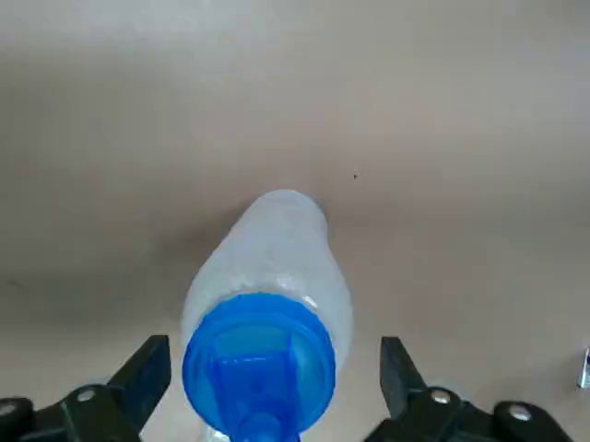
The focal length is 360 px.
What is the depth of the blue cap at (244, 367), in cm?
13.6
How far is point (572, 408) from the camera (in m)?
0.439
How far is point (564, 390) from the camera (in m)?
0.432
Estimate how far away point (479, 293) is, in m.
0.399
